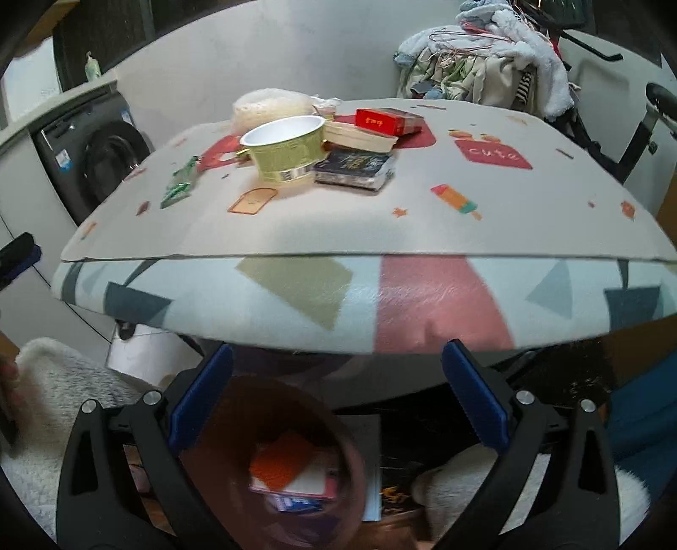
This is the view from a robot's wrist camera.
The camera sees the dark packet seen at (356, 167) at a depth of 223mm.
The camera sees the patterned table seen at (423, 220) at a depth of 189mm.
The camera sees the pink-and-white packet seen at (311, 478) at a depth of 346mm.
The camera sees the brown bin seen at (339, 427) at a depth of 239mm.
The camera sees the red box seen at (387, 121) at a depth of 265mm.
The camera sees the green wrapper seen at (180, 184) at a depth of 277mm.
